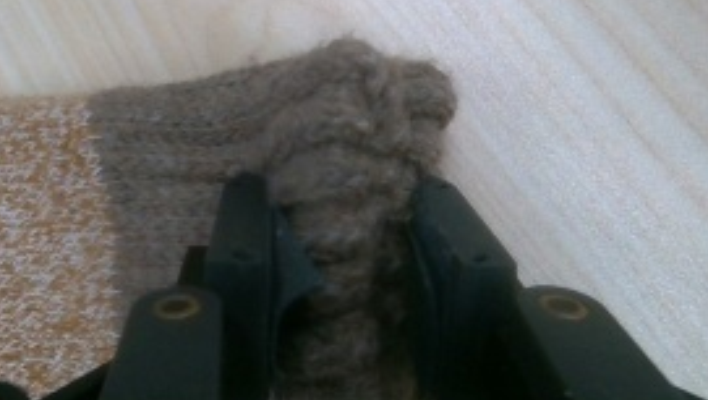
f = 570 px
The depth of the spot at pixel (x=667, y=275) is 12.4 centimetres.
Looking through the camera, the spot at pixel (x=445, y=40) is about 12.9 centimetres away.
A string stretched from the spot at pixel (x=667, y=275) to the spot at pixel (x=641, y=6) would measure 5.6 centimetres.
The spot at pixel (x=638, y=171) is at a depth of 12.5 centimetres.
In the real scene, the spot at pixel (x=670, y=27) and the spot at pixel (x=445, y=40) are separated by 4.5 centimetres, point to point.
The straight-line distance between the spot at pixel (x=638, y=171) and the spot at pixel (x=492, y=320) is 6.7 centimetres.
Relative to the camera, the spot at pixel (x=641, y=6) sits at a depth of 12.6 centimetres.
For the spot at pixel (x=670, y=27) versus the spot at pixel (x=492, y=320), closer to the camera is the spot at pixel (x=492, y=320).
